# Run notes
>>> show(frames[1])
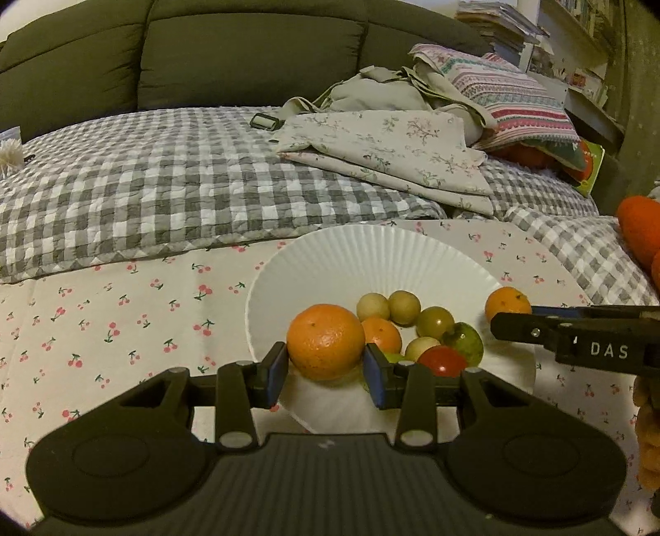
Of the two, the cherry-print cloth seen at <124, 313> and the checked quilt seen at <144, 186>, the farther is the checked quilt.
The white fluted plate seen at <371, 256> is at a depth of 27.0 cm.
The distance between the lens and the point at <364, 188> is 35.3 cm.
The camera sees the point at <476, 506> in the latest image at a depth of 3.9 cm.
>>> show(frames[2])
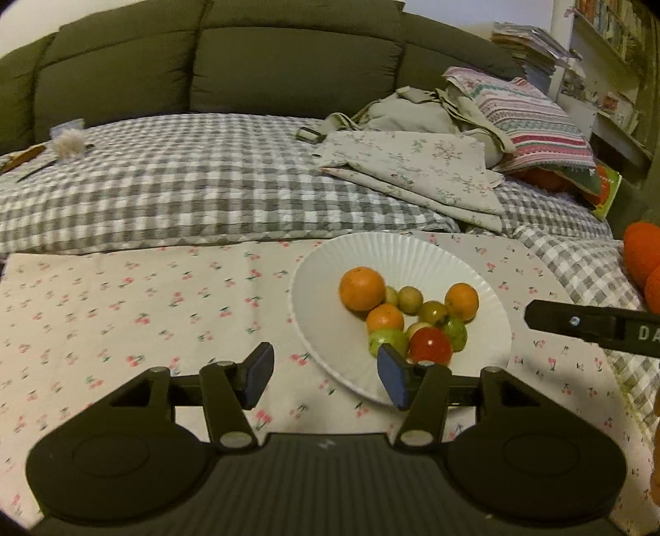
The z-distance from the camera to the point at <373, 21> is 65.3 cm.
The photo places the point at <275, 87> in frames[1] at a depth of 63.8 cm.
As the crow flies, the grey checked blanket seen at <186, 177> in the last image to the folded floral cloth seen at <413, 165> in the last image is 37.5 cm.
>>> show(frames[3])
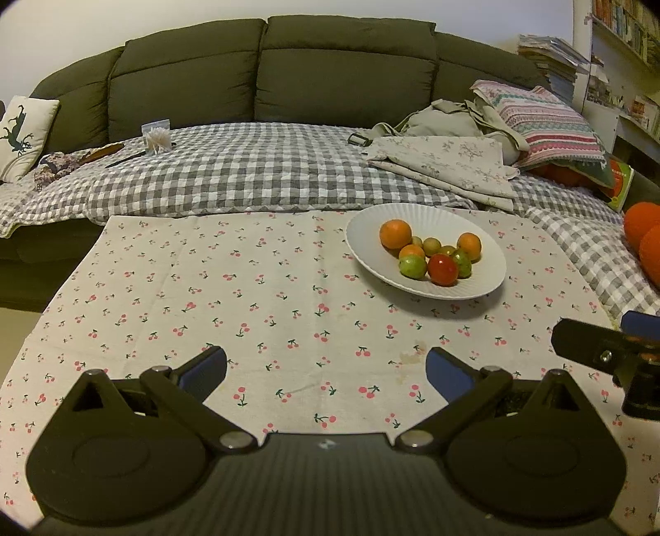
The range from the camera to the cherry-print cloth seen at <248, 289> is 35.5 cm.
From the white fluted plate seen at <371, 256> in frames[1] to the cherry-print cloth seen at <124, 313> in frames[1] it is 22.1 cm.
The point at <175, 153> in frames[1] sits 32.3 cm from the camera.
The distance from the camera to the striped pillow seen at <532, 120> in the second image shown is 50.4 cm.
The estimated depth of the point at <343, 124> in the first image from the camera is 47.1 cm.
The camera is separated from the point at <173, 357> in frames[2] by 23.9 cm.
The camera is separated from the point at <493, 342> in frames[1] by 21.3 cm.
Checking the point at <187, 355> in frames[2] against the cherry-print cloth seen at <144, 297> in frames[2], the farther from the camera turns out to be the cherry-print cloth seen at <144, 297> in frames[2].
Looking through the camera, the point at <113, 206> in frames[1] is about 25.3 cm away.
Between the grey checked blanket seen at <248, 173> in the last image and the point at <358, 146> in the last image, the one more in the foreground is the grey checked blanket seen at <248, 173> in the last image.
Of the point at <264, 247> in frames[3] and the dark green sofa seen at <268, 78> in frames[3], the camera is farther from the dark green sofa seen at <268, 78> in frames[3].
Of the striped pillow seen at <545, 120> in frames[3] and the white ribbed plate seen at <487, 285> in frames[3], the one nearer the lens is the white ribbed plate.
